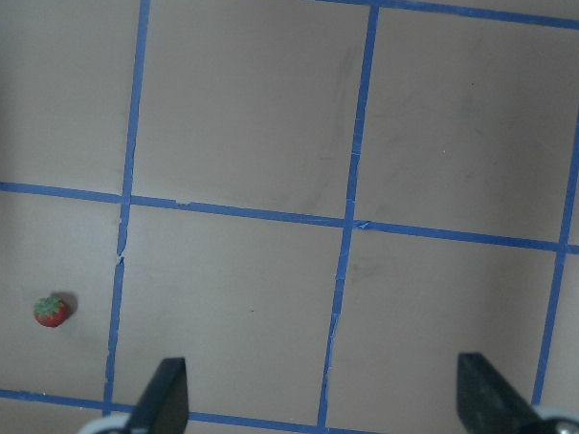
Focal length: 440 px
[request] Give me the fingertip distance to the strawberry.
[reply] approximately 405 mm
